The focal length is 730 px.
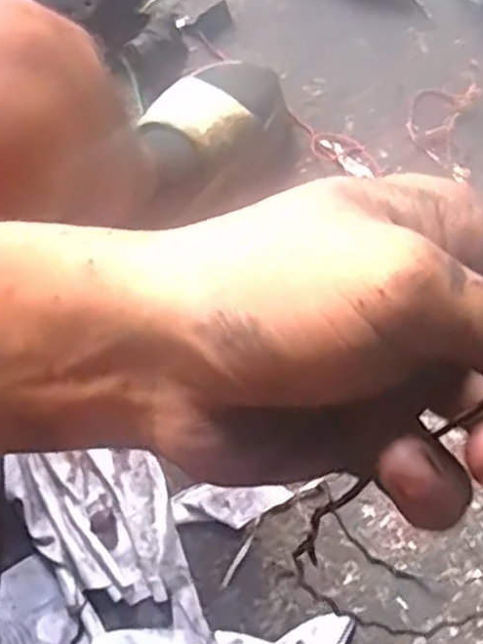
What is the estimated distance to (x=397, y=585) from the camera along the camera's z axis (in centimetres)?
70.8

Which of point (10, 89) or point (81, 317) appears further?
point (10, 89)

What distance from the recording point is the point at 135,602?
715 millimetres

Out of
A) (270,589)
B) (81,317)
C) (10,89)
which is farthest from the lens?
(270,589)

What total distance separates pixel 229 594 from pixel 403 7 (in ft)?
1.994

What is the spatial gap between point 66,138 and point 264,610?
552 millimetres

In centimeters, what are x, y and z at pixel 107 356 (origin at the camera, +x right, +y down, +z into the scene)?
(-3.2, 0.8, 18.0)

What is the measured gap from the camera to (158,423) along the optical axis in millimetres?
184

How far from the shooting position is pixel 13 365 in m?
0.190

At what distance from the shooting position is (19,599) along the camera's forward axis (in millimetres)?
716

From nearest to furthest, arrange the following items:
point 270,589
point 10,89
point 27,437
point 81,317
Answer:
point 81,317, point 27,437, point 10,89, point 270,589

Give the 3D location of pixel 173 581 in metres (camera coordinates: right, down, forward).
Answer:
(-0.061, 0.231, 0.718)

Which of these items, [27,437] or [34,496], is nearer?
[27,437]

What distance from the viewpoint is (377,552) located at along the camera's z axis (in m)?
0.712

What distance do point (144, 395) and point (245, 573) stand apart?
57.4cm

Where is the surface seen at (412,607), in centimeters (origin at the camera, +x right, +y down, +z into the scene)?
(15.4, 25.1, 70.3)

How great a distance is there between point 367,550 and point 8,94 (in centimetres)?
57.5

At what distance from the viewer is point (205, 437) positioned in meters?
0.184

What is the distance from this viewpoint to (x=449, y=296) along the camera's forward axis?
0.503 feet

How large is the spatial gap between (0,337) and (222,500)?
1.820 feet

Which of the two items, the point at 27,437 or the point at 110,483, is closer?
the point at 27,437

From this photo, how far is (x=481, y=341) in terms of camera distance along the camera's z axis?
0.523 feet

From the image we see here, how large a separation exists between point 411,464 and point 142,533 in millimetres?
588
